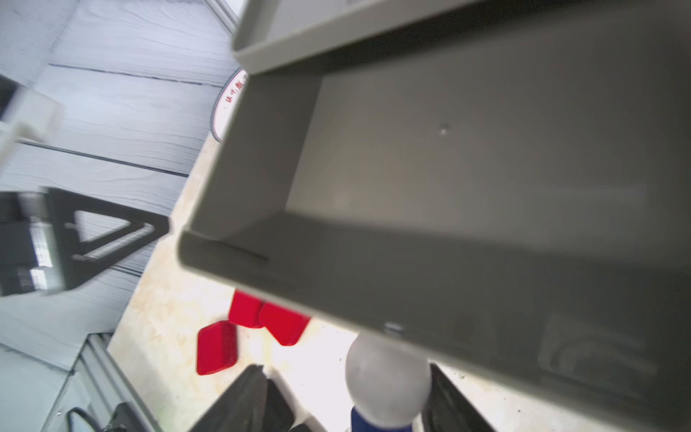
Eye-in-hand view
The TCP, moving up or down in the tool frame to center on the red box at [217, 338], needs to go 18.4 centimetres down.
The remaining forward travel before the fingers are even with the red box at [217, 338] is 17.1 centimetres.
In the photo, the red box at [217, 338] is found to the left of the gripper.
